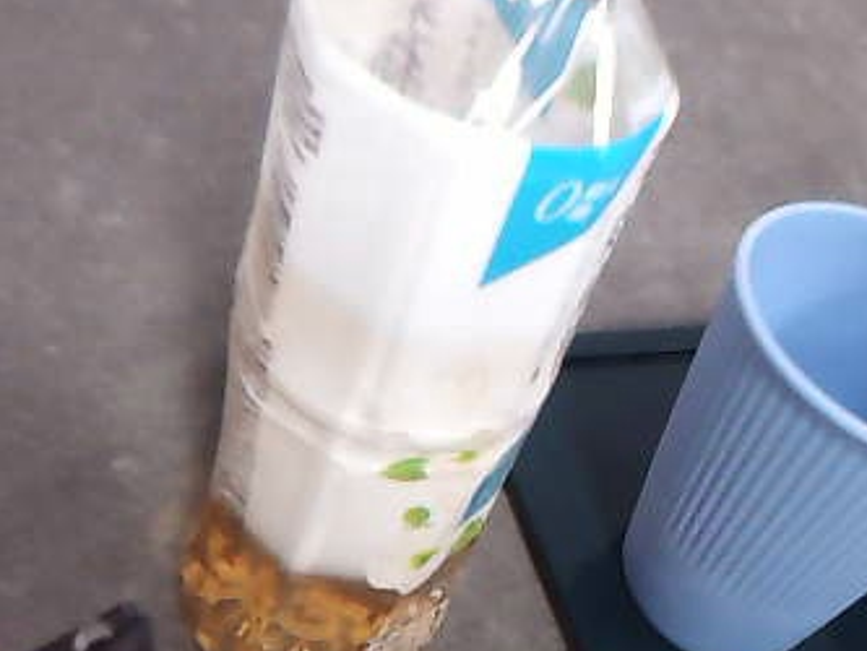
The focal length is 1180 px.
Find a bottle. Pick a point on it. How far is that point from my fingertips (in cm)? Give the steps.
Where the fingertips would meet: pixel (605, 632), depth: about 12.3 cm
Bottle: pixel (475, 105), depth: about 16.6 cm
Ahead = object depth - fingertip depth = 16.6 - 12.3 = 4.3 cm
Right of the fingertips: about -1.8 cm
Down from the fingertips: about -6.4 cm
Distance = sqrt(ahead^2 + right^2 + down^2) = sqrt(4.3^2 + (-1.8)^2 + (-6.4)^2) = 7.9 cm
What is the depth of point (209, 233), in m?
0.367
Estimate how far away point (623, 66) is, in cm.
17.7
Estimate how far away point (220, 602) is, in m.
0.260
